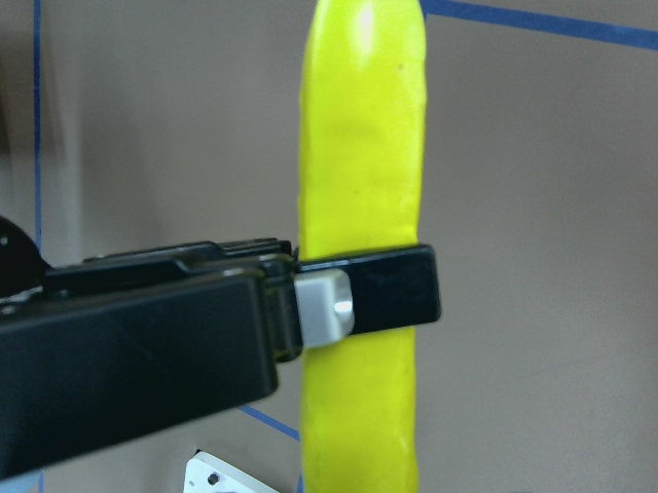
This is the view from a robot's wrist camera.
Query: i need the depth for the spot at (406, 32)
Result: 0.119 meters
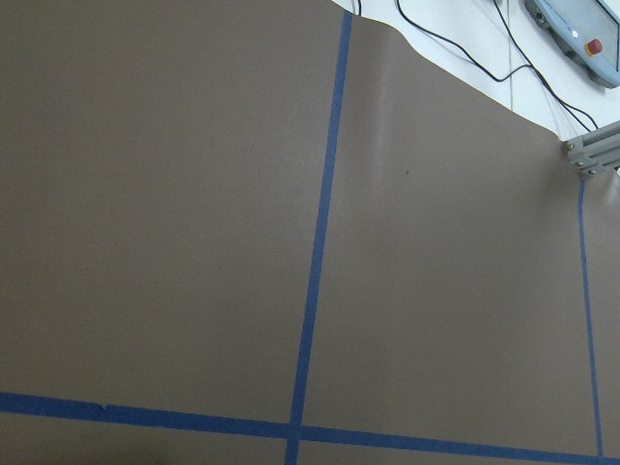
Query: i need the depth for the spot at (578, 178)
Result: 0.632 meters
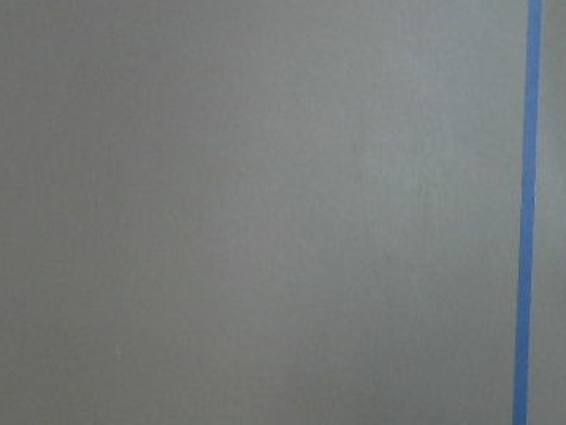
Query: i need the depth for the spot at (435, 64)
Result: 0.468 meters
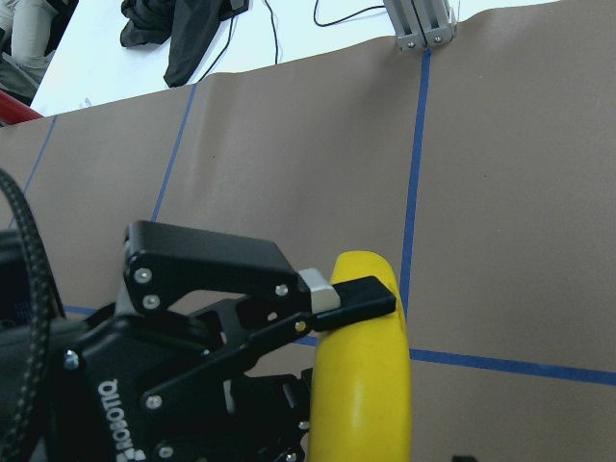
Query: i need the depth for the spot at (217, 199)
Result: 0.626 meters
